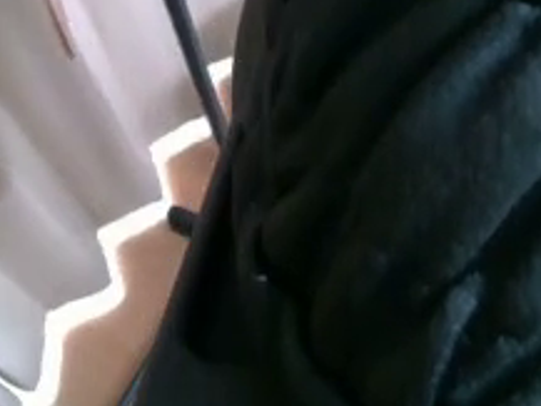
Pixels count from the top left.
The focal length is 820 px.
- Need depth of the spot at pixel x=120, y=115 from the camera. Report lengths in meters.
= 1.23
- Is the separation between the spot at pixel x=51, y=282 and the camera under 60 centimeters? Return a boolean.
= False
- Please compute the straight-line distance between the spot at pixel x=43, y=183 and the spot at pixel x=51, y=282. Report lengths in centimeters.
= 20
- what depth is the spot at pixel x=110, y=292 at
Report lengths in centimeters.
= 144
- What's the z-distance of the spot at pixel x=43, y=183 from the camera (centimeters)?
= 114
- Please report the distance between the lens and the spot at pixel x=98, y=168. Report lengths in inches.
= 49
